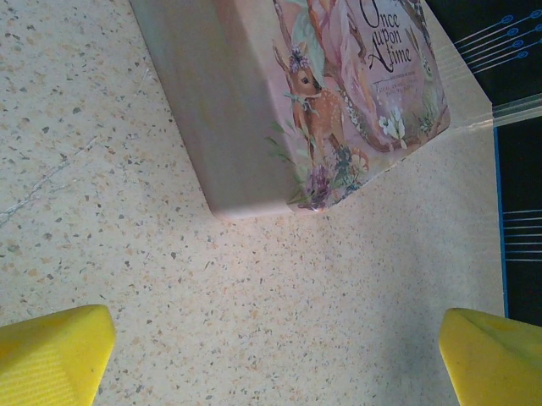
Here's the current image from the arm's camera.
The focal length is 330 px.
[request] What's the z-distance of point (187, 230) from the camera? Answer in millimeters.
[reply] 211 mm
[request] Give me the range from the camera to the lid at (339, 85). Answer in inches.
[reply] 7.7 in
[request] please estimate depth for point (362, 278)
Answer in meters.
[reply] 0.335 m
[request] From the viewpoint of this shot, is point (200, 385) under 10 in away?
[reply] yes
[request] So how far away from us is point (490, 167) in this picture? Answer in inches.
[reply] 28.3 in
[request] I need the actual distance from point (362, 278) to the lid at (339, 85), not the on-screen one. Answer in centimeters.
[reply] 21.0 cm
